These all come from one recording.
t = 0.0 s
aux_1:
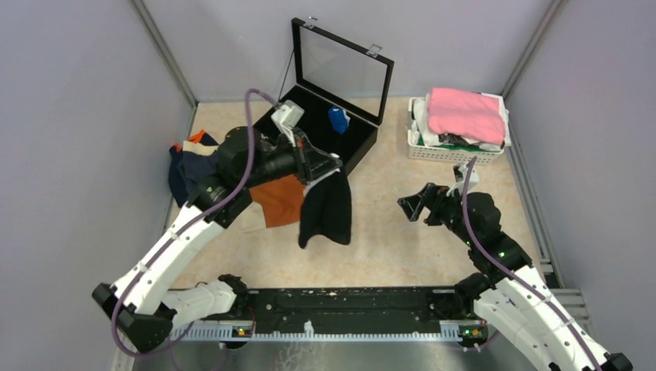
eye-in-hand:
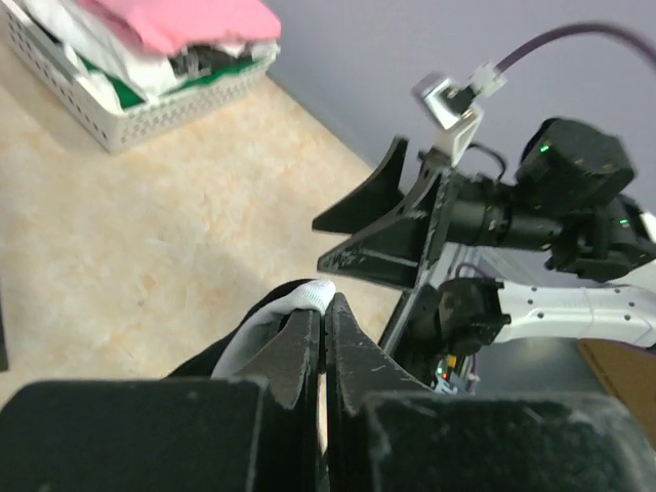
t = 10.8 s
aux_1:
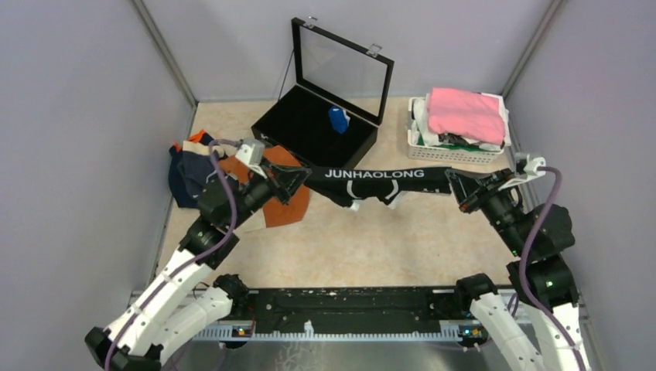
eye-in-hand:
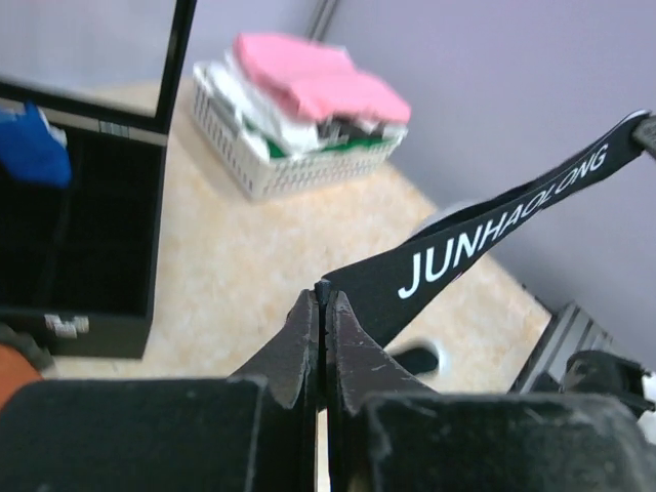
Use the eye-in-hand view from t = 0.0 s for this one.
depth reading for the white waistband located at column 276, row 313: 12.9 centimeters
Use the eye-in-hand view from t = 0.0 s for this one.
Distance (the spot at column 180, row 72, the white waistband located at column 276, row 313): 47.8 centimeters
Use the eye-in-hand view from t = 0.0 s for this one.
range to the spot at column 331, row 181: 72.2 centimeters
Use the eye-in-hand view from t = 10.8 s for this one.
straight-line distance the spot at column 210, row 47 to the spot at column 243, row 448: 84.9 centimeters
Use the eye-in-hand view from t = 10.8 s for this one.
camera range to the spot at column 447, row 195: 87.7 centimeters
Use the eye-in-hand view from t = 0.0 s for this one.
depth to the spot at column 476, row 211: 36.5 centimeters
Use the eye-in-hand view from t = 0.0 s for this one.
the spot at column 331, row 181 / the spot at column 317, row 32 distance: 26.8 centimeters
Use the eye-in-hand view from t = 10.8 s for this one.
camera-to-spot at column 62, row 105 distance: 47.2 centimeters
